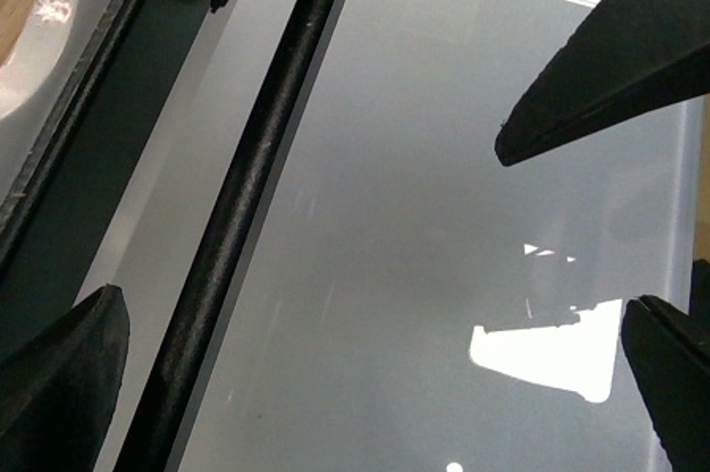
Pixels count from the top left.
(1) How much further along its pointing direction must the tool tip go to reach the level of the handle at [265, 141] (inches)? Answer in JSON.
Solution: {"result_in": 0.5}
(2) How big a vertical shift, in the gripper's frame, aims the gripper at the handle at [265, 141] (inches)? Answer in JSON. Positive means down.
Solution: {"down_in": -1.0}
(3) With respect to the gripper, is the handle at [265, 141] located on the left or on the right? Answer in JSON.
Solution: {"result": "left"}
